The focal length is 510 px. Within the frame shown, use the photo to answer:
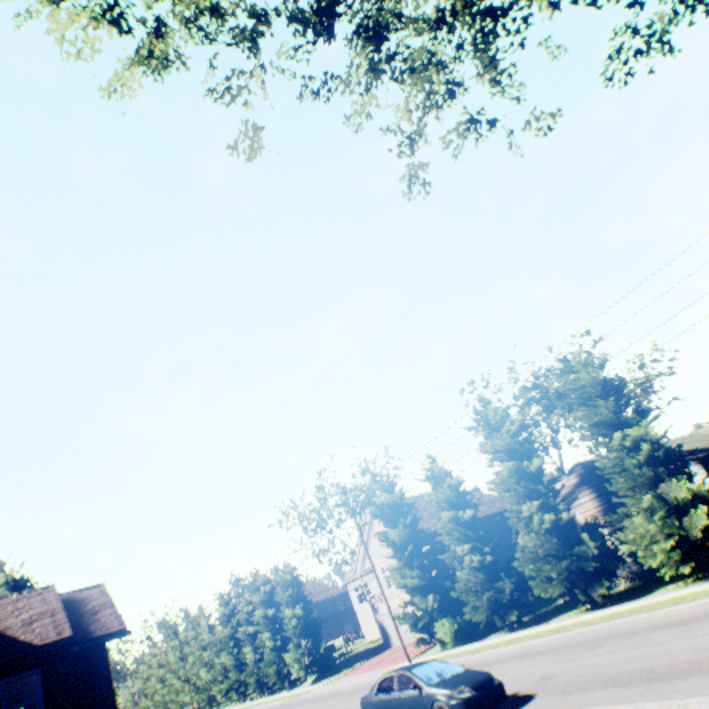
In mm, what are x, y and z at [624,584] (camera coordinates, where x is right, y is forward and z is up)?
(14195, 27317, -12310)

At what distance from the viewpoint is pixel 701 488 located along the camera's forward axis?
68.1 ft

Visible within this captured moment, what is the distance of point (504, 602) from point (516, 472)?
801 centimetres

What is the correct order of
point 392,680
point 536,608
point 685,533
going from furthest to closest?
point 536,608 > point 685,533 > point 392,680

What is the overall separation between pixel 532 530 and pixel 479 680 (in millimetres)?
13974

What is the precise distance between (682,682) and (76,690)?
53.3 ft

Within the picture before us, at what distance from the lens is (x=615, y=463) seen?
74.7ft

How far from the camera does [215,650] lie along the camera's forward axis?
59356 mm

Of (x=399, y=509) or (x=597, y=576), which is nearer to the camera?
(x=597, y=576)

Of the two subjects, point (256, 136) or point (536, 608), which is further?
point (536, 608)

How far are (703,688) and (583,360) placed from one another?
57.4 ft

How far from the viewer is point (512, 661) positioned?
63.6 ft

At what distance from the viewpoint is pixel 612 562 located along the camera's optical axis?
2418 cm

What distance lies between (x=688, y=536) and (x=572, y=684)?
11.5m

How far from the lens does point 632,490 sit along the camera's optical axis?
22873 millimetres

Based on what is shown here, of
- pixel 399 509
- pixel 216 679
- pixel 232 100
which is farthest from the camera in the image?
pixel 216 679

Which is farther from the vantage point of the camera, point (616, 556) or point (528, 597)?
point (528, 597)

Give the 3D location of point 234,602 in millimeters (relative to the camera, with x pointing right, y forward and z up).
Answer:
(-14713, 59437, -30375)

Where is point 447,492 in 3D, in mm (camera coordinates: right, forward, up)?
(5562, 31172, -8533)

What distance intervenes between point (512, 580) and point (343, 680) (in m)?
16.5

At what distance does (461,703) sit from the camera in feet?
42.0

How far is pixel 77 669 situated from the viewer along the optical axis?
14.9 m

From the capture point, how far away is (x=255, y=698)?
175 ft
